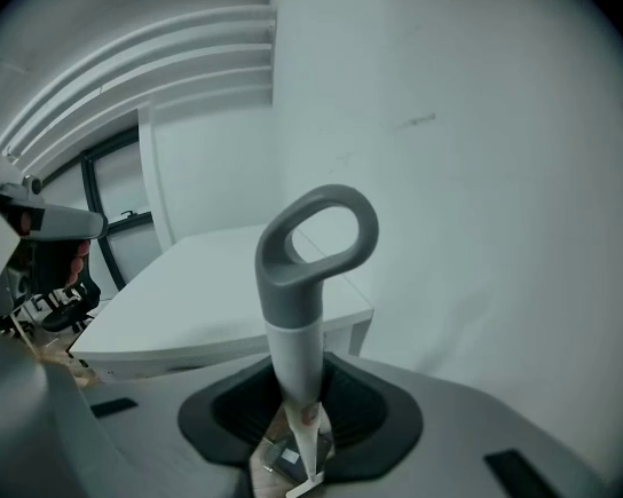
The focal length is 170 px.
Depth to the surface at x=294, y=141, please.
62.9 cm.
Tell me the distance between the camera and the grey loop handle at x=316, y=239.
54.9 cm.
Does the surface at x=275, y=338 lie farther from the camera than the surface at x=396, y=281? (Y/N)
N.
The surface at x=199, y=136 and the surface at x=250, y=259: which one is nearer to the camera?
The surface at x=250, y=259.
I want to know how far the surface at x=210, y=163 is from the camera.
113.8 cm.
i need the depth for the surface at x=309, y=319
7.0 cm.
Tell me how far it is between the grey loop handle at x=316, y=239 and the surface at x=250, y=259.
21.5 cm.
